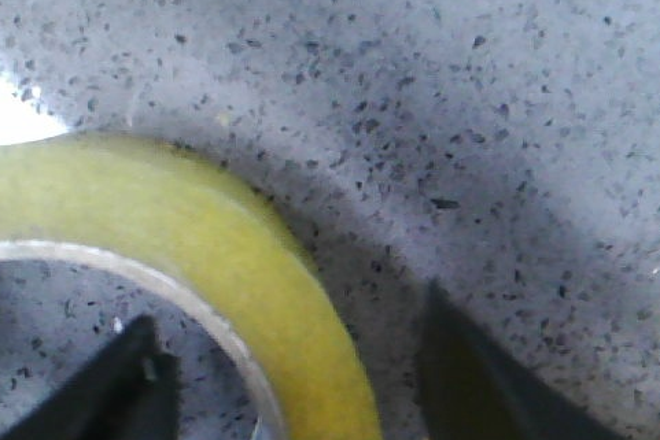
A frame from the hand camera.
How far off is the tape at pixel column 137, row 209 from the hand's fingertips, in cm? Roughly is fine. Roughly 4 cm
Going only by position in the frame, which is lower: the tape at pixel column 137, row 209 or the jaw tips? The jaw tips
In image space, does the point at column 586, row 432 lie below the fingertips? Yes
